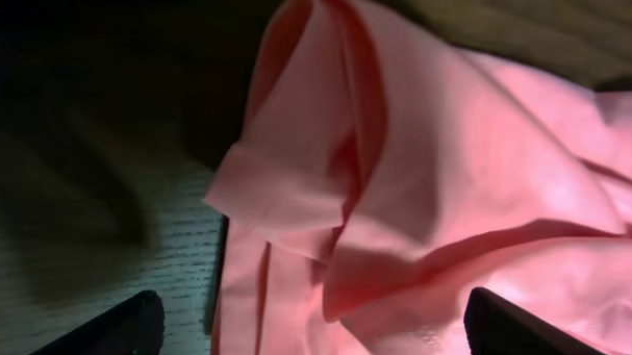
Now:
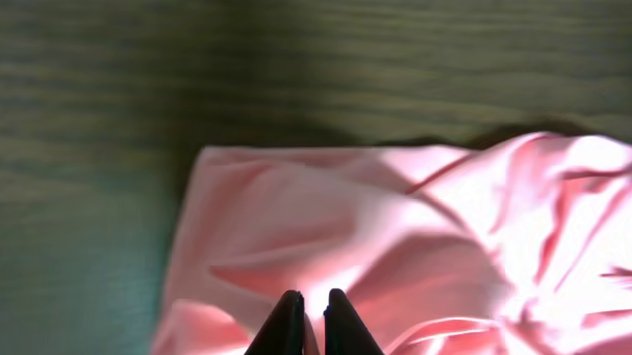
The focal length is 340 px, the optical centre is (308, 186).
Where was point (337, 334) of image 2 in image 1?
on the gripper
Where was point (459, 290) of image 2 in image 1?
out of view
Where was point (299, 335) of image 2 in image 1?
on the gripper
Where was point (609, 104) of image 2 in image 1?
out of view
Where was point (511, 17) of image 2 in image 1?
out of view
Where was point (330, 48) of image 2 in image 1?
out of view
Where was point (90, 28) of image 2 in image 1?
out of view
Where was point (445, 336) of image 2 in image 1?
out of view
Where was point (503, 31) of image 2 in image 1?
out of view
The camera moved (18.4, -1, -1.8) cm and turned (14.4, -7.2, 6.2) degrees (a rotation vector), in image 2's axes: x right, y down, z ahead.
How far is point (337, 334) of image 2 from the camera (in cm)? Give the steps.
Same point in image 1: it moves with the camera, so can't triangulate
Depth by eye ~ 6.8 cm
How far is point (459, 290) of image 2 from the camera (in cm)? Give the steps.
Same point in image 1: out of view, so can't triangulate
Depth by eye ~ 13.5 cm
